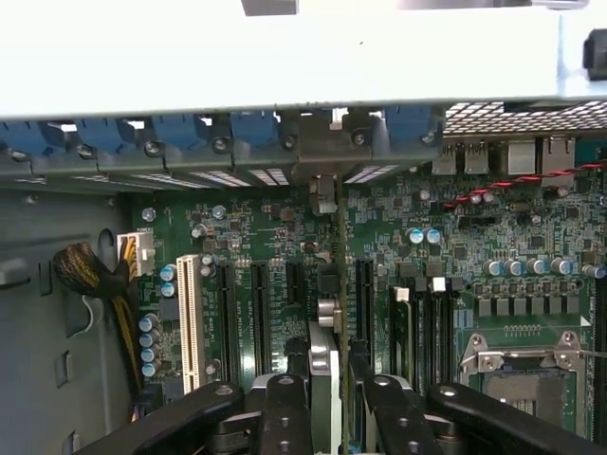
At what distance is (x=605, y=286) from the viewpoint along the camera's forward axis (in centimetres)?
21.9

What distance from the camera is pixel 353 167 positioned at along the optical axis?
12.6 centimetres

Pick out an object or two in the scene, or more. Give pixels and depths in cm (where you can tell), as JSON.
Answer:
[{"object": "gpu", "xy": [335, 285]}, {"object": "motherboard", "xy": [474, 245], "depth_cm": 21.9}]

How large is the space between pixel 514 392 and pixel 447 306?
68mm

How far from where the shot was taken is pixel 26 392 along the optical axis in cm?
14.3

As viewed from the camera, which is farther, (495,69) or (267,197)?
(267,197)

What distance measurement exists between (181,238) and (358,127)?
0.475ft

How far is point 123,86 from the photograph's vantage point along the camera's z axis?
0.07 m

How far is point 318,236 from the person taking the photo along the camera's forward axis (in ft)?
0.72

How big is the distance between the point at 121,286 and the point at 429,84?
0.16 metres

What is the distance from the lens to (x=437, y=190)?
216 millimetres

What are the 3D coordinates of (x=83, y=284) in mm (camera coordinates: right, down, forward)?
(-91, 22, 154)

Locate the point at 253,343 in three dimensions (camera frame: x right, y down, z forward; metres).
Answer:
(-0.029, 0.066, 0.222)

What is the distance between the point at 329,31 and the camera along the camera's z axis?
0.222 ft

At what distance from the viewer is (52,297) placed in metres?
0.16

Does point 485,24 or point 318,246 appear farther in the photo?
point 318,246

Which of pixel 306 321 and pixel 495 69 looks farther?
pixel 306 321

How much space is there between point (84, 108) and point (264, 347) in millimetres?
179
